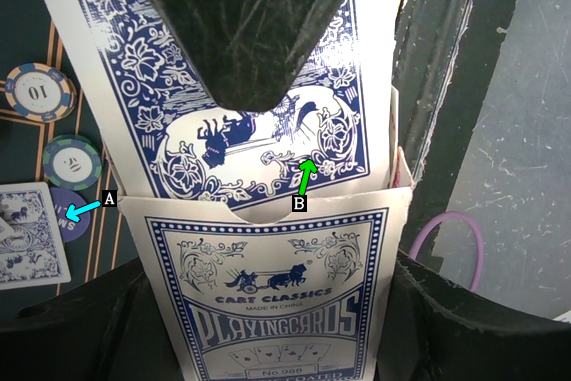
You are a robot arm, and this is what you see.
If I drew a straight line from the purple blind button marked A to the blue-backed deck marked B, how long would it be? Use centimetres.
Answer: 28.4
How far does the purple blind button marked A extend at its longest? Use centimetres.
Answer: 4.1
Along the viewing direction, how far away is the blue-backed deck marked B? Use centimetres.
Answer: 8.8
